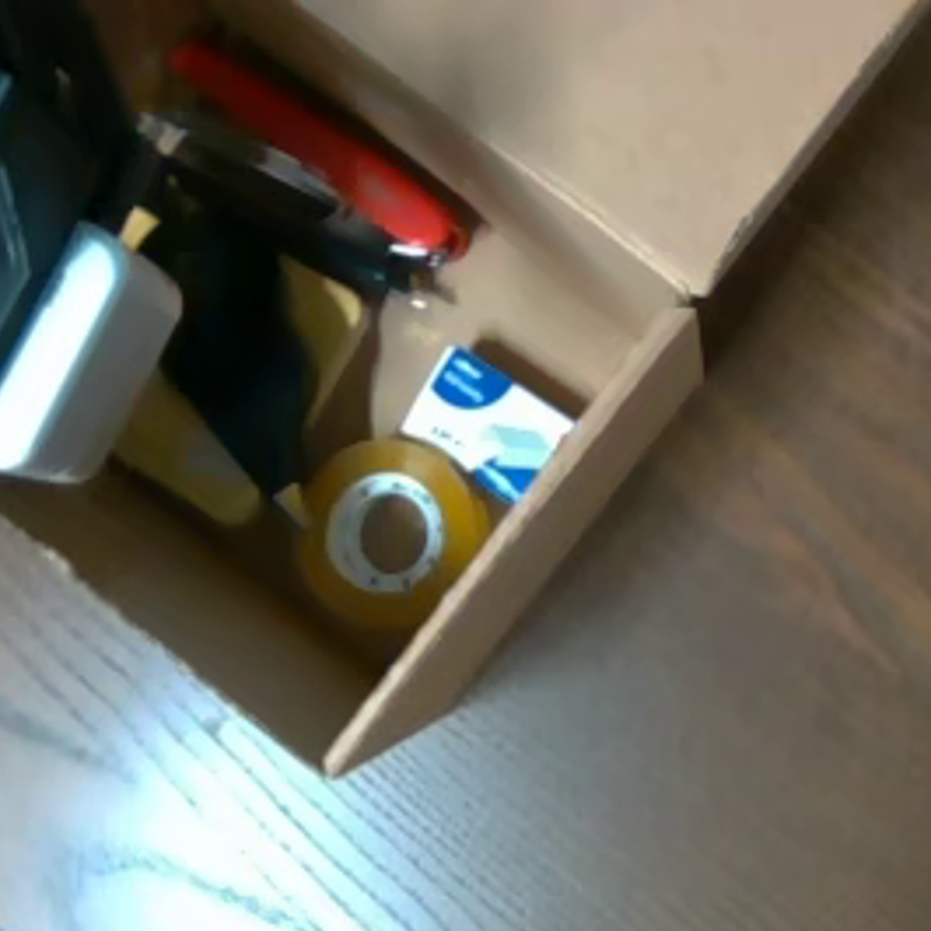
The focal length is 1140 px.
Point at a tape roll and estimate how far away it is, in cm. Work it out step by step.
Location: (390, 477)
Opposite edges: (326, 602), (442, 458)
Size in pixels = sqrt((442 - 326)**2 + (602 - 458)**2) = 185 px
Actual size ~ 5.6 cm
Distance from the camera = focal length * actual size / size in pixels = 1140 * 5.6 / 185 = 34.5 cm
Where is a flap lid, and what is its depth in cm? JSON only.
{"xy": [663, 103], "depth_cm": 23.5}
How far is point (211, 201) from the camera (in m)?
0.336
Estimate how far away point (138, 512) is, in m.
0.332
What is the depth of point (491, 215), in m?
0.329
